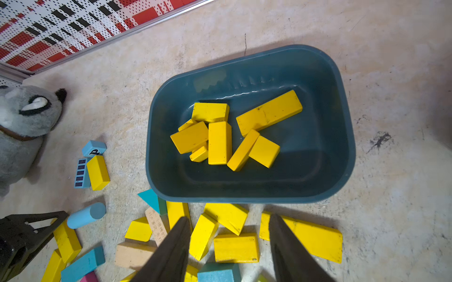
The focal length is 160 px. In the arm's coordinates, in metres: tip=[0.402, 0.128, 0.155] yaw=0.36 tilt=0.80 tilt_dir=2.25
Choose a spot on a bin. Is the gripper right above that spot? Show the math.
Bin: at (342, 117)
Spot straight below the gripper: (259, 206)
Gap right in the image ~ 0.096 m
Gap up in the image ~ 0.087 m
Image right, in the arm's axes = (cos(yaw), sin(yaw)) = (cos(0.36), sin(0.36)) = (0.936, 0.352)
Image up, in the arm's axes = (-sin(yaw), cos(yaw)) = (-0.352, 0.936)
Move = gap right * image right + gap up * image up = 0.096 * (0.936, 0.352) + 0.087 * (-0.352, 0.936) = (0.059, 0.115) m
Target = tip + move = (0.402, 0.128) + (0.059, 0.115) = (0.461, 0.243) m
Distance to move = sqrt(0.059**2 + 0.115**2) = 0.129 m
Lined up (within 0.02 m)? 0.129 >= 0.02, so no
